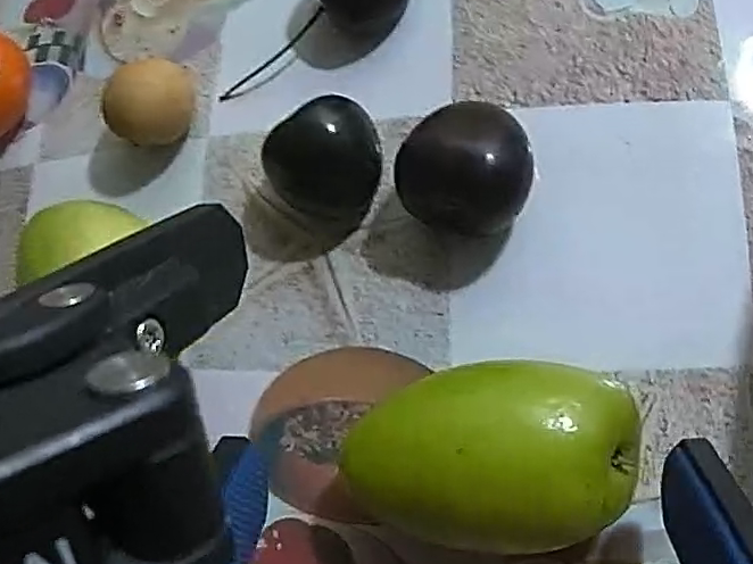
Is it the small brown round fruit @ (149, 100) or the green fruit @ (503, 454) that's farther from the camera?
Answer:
The small brown round fruit is the farther one.
